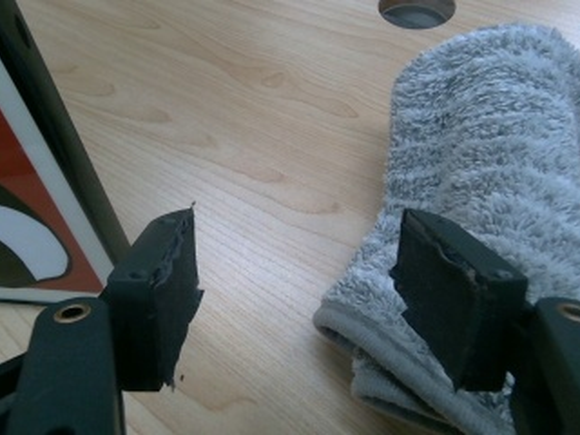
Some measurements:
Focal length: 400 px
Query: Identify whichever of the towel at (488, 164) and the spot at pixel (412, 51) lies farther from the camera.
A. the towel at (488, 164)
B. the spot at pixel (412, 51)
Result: B
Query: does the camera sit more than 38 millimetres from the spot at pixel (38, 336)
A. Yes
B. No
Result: A
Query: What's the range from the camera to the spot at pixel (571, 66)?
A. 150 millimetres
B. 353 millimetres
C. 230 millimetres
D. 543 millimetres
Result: A
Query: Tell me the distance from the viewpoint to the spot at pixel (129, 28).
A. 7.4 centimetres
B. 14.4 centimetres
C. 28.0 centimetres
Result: C
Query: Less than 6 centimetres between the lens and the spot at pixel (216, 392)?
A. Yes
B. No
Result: B
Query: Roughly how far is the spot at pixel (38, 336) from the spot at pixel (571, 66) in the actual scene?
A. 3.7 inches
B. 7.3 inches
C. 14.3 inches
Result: B
